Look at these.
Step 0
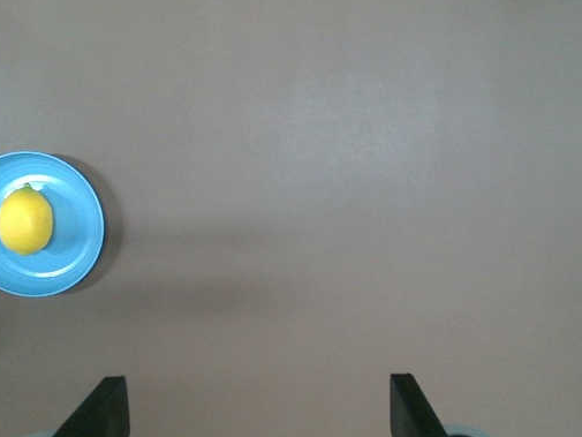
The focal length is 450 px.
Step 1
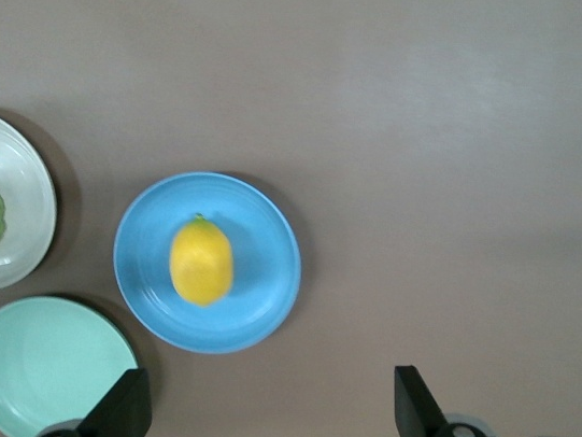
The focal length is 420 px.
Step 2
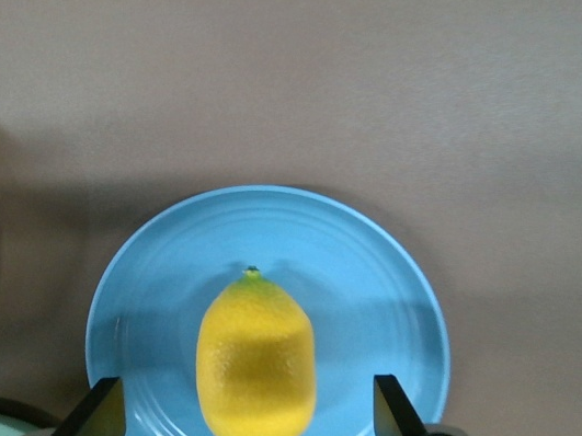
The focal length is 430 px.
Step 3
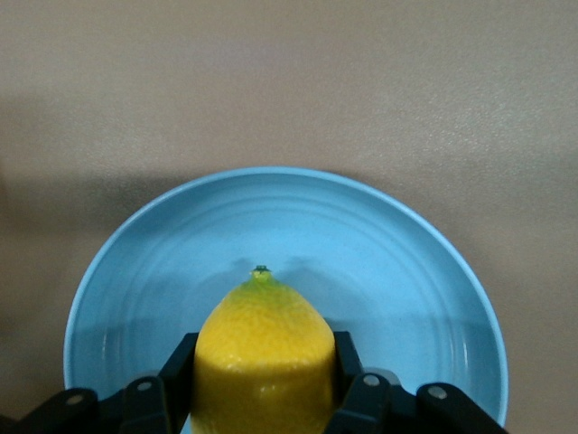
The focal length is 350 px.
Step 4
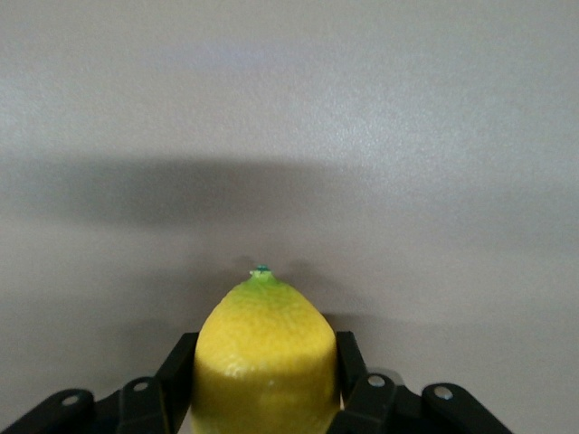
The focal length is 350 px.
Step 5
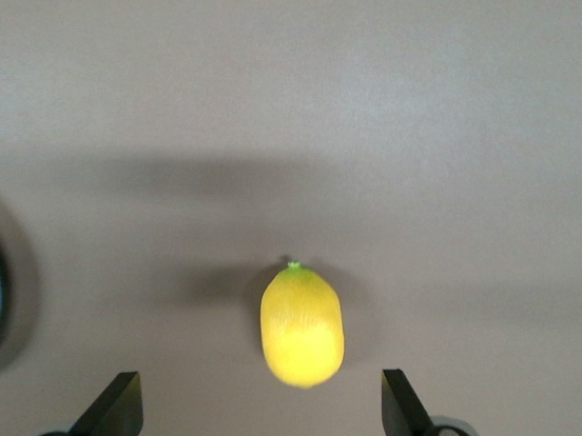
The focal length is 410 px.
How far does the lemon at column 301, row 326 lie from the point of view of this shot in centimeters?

26.1

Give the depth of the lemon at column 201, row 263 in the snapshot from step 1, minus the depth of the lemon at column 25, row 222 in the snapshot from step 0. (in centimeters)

-16.1

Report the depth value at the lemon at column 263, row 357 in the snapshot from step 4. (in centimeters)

11.6

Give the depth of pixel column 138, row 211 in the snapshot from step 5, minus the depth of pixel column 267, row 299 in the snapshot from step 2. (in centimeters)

11.4

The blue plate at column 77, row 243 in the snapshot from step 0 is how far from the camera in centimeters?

61.0

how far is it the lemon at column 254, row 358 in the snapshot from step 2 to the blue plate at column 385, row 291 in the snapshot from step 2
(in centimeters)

8.1

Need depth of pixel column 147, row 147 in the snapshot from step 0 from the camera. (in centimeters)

61.1

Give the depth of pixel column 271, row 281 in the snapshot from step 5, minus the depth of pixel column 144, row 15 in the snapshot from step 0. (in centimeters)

-27.5

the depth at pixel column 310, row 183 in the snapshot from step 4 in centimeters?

15.5

